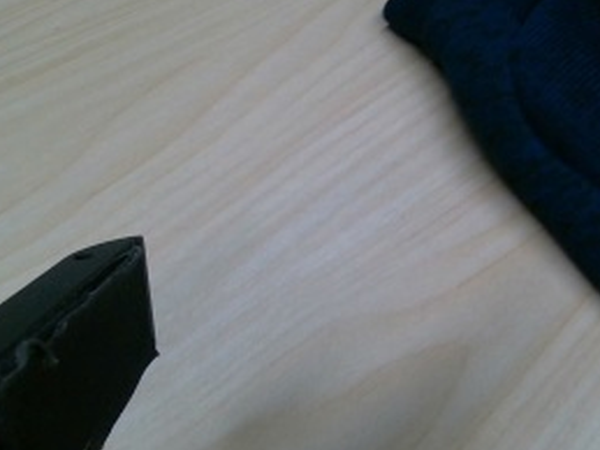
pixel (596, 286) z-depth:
141mm
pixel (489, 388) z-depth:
130mm
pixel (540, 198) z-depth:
147mm
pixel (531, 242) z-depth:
149mm
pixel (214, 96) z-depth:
182mm
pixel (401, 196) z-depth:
159mm
